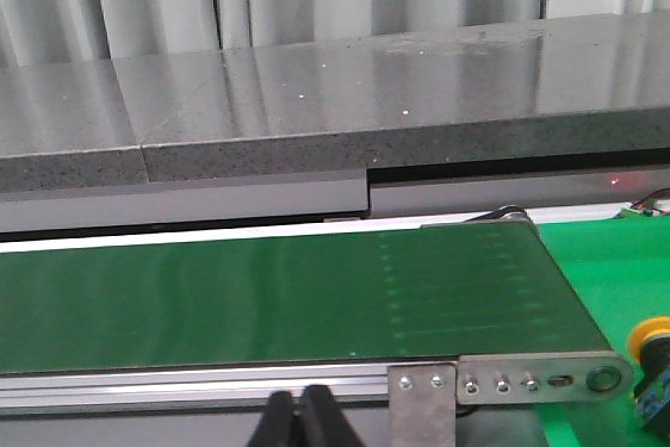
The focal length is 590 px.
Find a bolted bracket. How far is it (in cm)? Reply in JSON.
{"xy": [421, 387], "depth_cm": 29.8}
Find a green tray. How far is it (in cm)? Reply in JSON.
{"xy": [620, 262], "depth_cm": 48.0}
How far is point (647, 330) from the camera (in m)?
0.357
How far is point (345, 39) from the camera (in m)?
1.093
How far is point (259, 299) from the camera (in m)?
0.359
